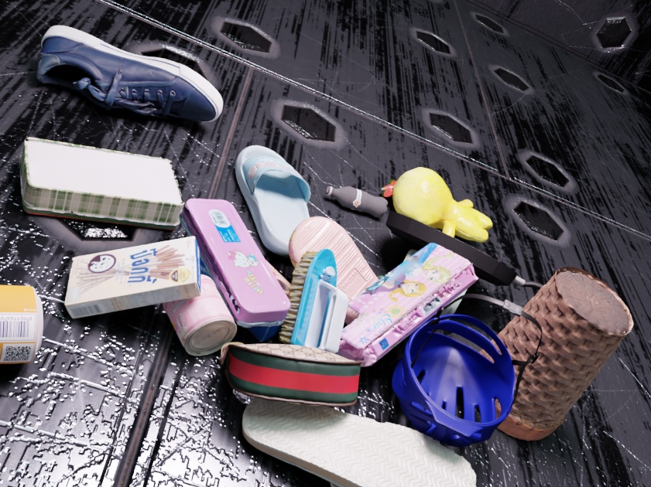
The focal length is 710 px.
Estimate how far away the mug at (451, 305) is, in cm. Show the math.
Edges: (406, 254), (455, 312)
Physical span across the line of sight ~ 12.0 cm
Apparent span = sqrt((455 - 406)**2 + (312 - 254)**2) = 76 px
Distance = focal length * physical span / apparent span = 710 * 12.0 / 76 = 112.1 cm
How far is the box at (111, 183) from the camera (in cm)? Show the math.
Edges: (20, 174), (180, 193)
Physical span across the line of sight ~ 21.9 cm
Apparent span = sqrt((180 - 20)**2 + (193 - 174)**2) = 161 px
Distance = focal length * physical span / apparent span = 710 * 21.9 / 161 = 96.6 cm
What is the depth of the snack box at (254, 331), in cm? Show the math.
Edges: (200, 264), (288, 285)
Physical span across the line of sight ~ 12.1 cm
Apparent span = sqrt((288 - 200)**2 + (285 - 264)**2) = 90 px
Distance = focal length * physical span / apparent span = 710 * 12.1 / 90 = 95.5 cm
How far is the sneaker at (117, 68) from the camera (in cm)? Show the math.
Edges: (40, 50), (222, 111)
Physical span across the line of sight ~ 30.6 cm
Apparent span = sqrt((222 - 40)**2 + (111 - 50)**2) = 192 px
Distance = focal length * physical span / apparent span = 710 * 30.6 / 192 = 113.2 cm
